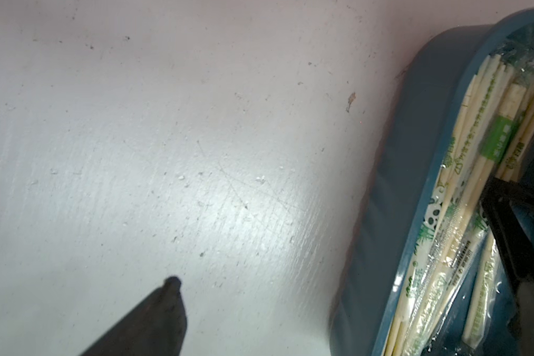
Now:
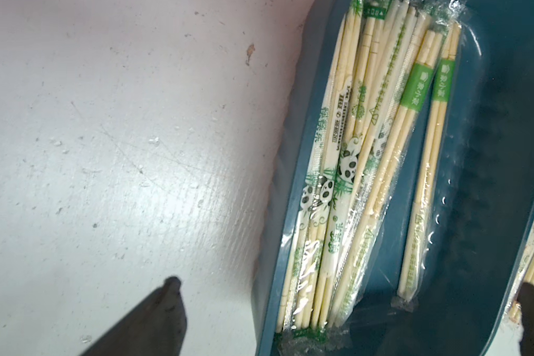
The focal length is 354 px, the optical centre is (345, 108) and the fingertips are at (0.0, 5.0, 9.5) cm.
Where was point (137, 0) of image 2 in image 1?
[262, 51]
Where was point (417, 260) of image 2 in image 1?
[485, 308]
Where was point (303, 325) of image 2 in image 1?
out of view
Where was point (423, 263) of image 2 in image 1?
[490, 312]
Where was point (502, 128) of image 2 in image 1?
out of view
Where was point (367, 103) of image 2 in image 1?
[454, 153]
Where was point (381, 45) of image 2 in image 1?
[471, 98]
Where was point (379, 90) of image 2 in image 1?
[465, 141]
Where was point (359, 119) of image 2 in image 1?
[446, 168]
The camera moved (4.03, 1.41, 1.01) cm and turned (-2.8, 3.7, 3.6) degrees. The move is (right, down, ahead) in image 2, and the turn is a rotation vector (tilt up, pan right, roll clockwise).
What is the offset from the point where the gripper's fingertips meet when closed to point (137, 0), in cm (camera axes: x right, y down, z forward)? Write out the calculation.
Match in image 1: (262, 51)
Lens distortion: small
Corrected for the turn = (262, 51) rotated by (2.8, -3.7, -3.6) degrees = (233, 38)
Shift in x = 233 - 137 = 96 px
Pixels from centre = 233 - 345 = -112 px
Depth = (focal length · move right - pixels from centre · move ahead) / shift = (354 · 4.03 - (-112) · 1.01) / 96 = (1426.62 - (-113.12)) / 96 = 1539.74 / 96 = 16.0 cm
Right of the camera ≈ -9.4 cm
Down from the camera ≈ -4.6 cm
From the fingertips = (right, down, depth) - fingertips = (-9.4, -4.6, 16.0) - (0.0, 5.0, 9.5) = (-9.4, -9.6, 6.5) cm
Is that point where the fingertips would close? no
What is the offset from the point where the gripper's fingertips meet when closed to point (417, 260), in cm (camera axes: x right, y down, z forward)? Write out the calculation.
Match in image 1: (485, 308)
Lens distortion: small
Corrected for the turn = (485, 308) rotated by (2.8, -3.7, -3.6) degrees = (467, 273)
Shift in x = 467 - 417 = 50 px
Pixels from centre = 467 - 345 = 122 px
Depth = (focal length · move right - pixels from centre · move ahead) / shift = (354 · 4.03 - 122 · 1.01) / 50 = (1426.62 - 123.22) / 50 = 1303.4 / 50 = 26.1 cm
Right of the camera ≈ 5.3 cm
Down from the camera ≈ 10.5 cm
From the fingertips = (right, down, depth) - fingertips = (5.3, 10.5, 26.1) - (0.0, 5.0, 9.5) = (5.3, 5.5, 16.6) cm
Is that point where the fingertips would close? no
